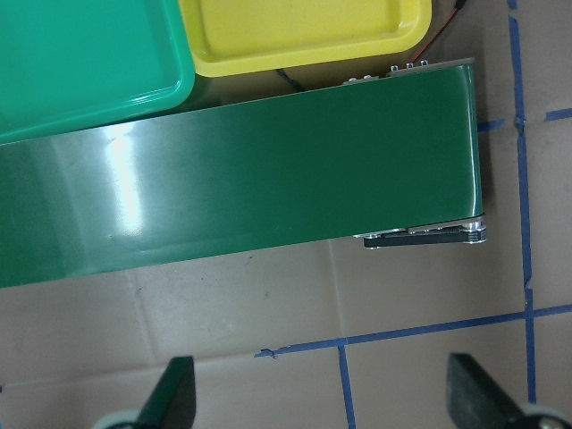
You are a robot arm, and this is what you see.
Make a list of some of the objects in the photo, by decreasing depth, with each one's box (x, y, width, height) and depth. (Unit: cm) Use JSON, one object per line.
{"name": "green plastic tray", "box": [0, 0, 195, 144], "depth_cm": 45.7}
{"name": "yellow plastic tray", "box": [180, 0, 252, 77], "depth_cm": 45.2}

